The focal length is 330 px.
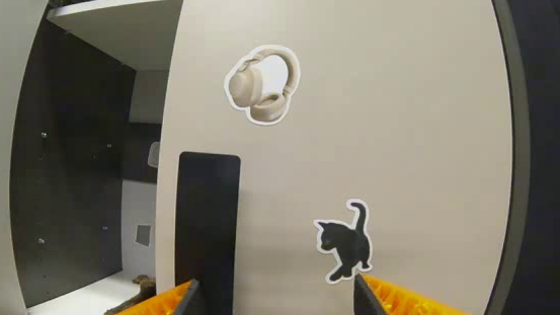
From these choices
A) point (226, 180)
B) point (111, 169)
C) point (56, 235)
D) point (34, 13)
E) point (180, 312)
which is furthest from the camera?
point (111, 169)

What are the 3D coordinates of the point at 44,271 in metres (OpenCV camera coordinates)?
(-0.322, 0.191, 0.334)

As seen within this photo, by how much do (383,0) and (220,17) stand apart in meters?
0.124

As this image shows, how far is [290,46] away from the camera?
0.685 ft

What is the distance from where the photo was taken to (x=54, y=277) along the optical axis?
0.355m

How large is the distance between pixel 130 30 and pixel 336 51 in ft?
0.977

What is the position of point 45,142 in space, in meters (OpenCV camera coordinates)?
(-0.302, -0.014, 0.337)

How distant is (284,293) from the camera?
197 millimetres

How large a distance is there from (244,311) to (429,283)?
12.9cm

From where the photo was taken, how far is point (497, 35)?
0.200 meters

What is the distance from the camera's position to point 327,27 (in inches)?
8.18

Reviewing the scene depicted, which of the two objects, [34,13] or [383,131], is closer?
[383,131]

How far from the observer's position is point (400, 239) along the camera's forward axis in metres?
0.197

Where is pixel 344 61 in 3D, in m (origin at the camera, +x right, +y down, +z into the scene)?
(0.044, -0.073, 0.206)

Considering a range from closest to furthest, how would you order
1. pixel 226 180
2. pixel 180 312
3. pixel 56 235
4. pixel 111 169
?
pixel 180 312 < pixel 226 180 < pixel 56 235 < pixel 111 169

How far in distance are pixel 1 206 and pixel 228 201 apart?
0.980ft

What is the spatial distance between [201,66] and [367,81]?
0.115 metres

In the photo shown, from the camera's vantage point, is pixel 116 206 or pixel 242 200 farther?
pixel 116 206

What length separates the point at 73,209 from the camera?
40.8cm

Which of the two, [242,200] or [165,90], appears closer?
[242,200]

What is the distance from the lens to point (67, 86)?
1.199 ft

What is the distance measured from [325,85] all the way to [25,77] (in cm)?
34.0

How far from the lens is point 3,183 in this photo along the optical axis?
0.867 feet
